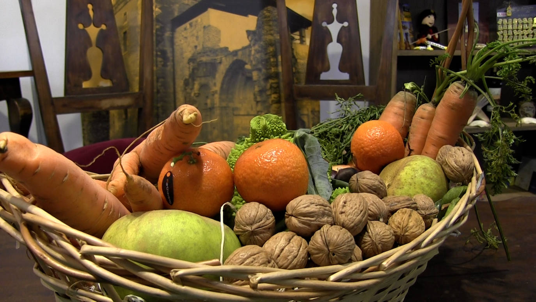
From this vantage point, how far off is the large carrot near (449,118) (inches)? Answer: 27.2 in
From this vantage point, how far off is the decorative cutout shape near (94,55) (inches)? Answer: 51.7 in
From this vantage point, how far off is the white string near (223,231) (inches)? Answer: 20.5 in
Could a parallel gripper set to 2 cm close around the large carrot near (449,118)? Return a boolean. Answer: false
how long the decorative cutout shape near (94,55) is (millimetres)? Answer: 206 mm
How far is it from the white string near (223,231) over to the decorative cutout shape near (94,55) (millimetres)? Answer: 940 mm
